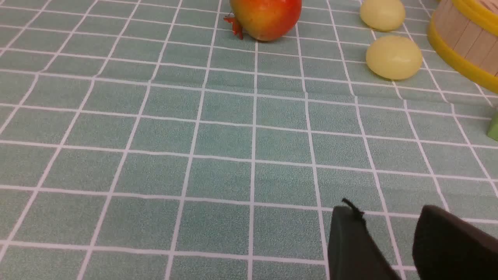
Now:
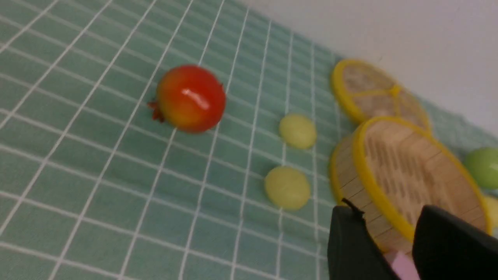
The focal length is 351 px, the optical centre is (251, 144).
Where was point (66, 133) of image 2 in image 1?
[160, 63]
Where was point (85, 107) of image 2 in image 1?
[169, 41]
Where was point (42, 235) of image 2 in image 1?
[169, 139]
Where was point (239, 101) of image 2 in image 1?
[310, 8]
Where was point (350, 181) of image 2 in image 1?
[463, 35]
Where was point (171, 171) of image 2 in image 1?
[267, 73]
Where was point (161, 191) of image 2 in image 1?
[264, 89]
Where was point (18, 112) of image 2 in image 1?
[113, 56]
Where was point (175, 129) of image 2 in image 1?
[256, 42]
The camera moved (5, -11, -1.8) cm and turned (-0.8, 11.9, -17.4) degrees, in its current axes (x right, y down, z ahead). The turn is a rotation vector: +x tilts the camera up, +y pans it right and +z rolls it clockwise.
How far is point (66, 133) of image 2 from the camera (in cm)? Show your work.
Same point in image 1: (160, 63)
Lens distortion: small
Without the rotation = (160, 63) rotated by (0.8, -11.9, 17.4) degrees = (110, 15)
Parallax in y = 15 - 133 = -118 px
Pixels from centre = 15 - 144 = -129 px
Depth = (focal length · move down - pixels from centre · move ahead) / parallax = (351 · (-11) - (-129) · (-1.8)) / (-118) = (-3861 - 232.2) / (-118) = -4093.2 / (-118) = 34.7 cm
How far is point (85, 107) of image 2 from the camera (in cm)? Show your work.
Same point in image 1: (169, 41)
Lens distortion: small
Without the rotation = (169, 41) rotated by (0.8, -11.9, 17.4) degrees = (127, -4)
Parallax in y = -4 - 107 = -111 px
Pixels from centre = -4 - 144 = -148 px
Depth = (focal length · move down - pixels from centre · move ahead) / parallax = (351 · (-11) - (-148) · (-1.8)) / (-111) = (-3861 - 266.4) / (-111) = -4127.4 / (-111) = 37.2 cm
